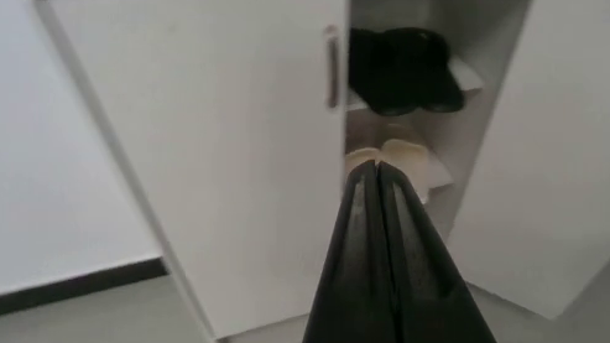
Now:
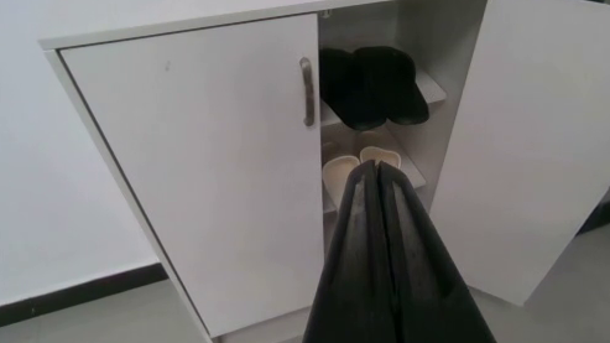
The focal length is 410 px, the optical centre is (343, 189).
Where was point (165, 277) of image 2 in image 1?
[167, 273]
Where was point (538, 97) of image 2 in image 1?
[595, 85]
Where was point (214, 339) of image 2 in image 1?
[219, 341]
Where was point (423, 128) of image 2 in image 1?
[455, 119]
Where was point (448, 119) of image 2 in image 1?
[484, 110]
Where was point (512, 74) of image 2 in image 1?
[567, 58]
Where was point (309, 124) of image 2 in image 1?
[332, 106]
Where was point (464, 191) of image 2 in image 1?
[498, 191]
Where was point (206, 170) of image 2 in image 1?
[213, 154]
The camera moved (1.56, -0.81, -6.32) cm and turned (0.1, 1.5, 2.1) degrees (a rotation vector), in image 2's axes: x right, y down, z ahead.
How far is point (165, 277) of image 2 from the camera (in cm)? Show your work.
Same point in image 1: (167, 273)
Lens distortion: small
Without the rotation = (167, 273) rotated by (-0.1, -1.5, -2.1) degrees = (157, 281)
Parallax in x = 157 - 165 = -8 px, too small to triangulate
Depth ~ 101.3 cm
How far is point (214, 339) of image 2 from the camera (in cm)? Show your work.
Same point in image 1: (219, 341)
Lens distortion: small
Without the rotation = (219, 341) rotated by (-0.1, -1.5, -2.1) degrees = (213, 348)
Parallax in y = 348 - 339 = 9 px, too small to triangulate
Depth ~ 80.2 cm
